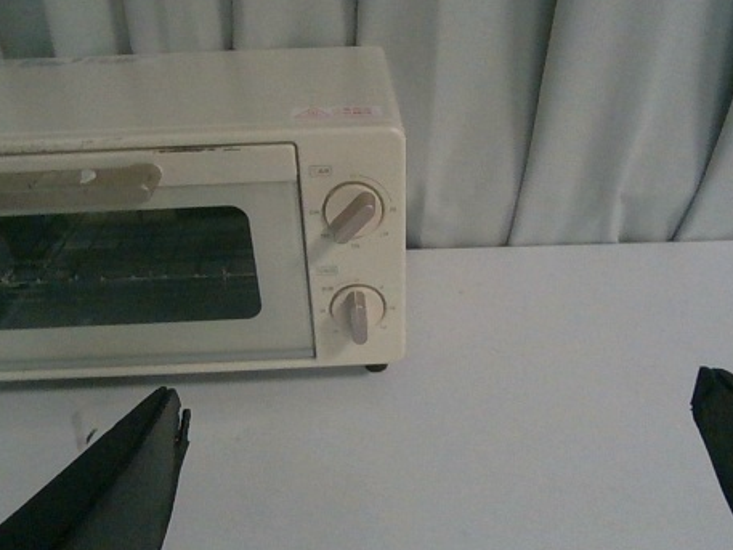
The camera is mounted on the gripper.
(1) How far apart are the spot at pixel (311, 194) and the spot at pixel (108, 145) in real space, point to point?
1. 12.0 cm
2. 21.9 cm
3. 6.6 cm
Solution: 1
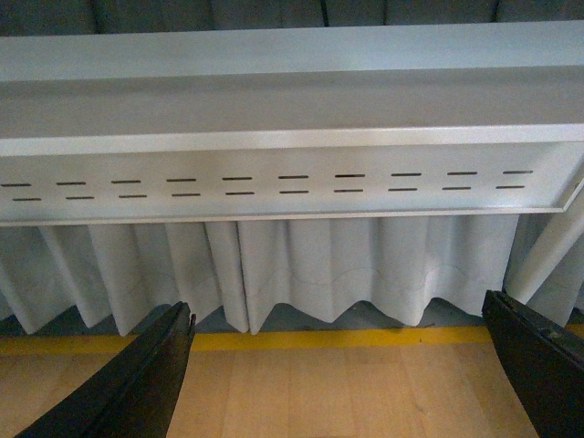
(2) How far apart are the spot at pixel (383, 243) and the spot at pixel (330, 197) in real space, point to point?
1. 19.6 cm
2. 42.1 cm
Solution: 1
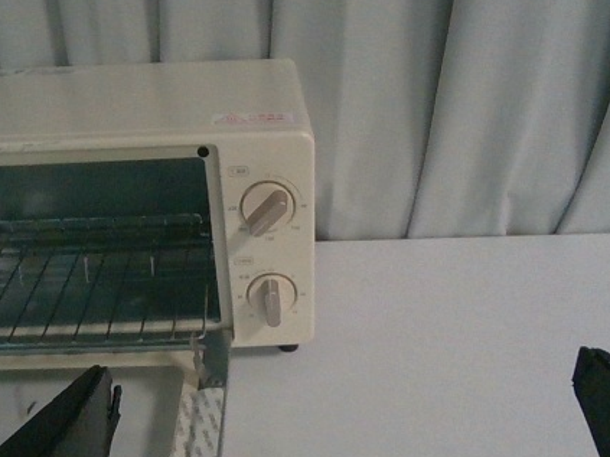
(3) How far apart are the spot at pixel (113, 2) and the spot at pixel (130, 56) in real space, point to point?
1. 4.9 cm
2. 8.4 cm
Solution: 1
